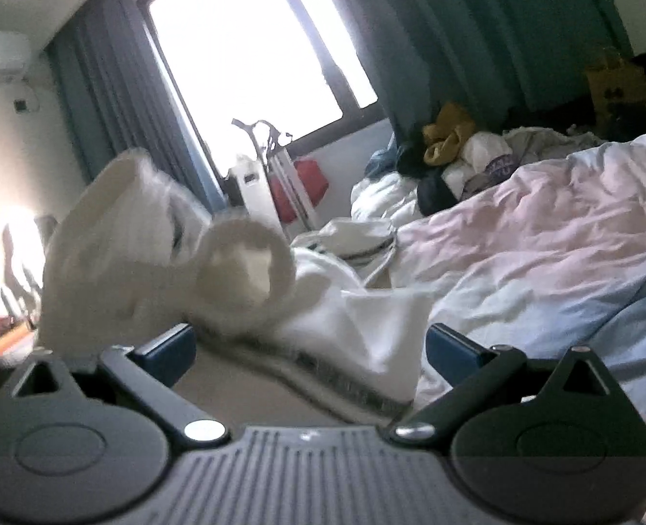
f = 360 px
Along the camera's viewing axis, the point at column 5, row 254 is 4 feet out.
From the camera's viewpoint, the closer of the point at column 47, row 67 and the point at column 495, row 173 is the point at column 495, row 173.
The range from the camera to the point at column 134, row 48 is 5 feet.
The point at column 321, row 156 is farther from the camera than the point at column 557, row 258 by 4 feet.
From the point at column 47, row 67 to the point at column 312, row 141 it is 7 feet.
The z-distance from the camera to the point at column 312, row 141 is 6 feet.
